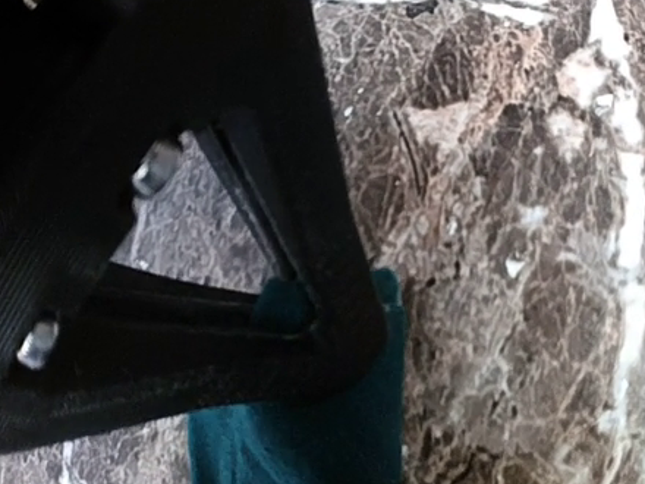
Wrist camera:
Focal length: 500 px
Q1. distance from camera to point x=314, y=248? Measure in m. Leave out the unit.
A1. 0.070

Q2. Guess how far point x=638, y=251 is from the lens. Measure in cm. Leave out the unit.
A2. 8.8

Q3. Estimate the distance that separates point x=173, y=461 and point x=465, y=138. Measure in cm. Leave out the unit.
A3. 11.9

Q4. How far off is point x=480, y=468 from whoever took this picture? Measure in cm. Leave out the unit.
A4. 9.7

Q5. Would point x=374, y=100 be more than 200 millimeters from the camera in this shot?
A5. no

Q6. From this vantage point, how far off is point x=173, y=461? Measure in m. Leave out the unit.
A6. 0.135

